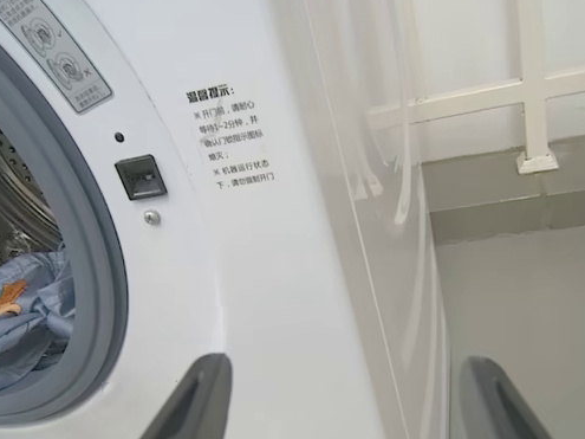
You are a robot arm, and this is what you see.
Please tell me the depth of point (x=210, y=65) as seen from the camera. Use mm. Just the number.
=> 248
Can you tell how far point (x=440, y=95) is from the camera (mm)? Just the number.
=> 959
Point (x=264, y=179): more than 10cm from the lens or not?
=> Yes.
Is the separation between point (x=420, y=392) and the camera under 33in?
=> Yes.
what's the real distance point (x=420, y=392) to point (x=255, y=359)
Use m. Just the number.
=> 0.197
